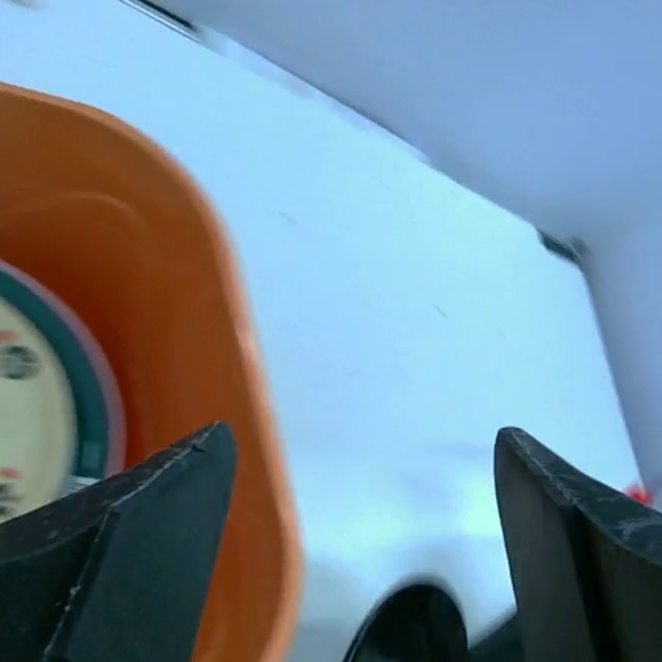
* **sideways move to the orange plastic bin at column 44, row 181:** Left by 16.4 cm.
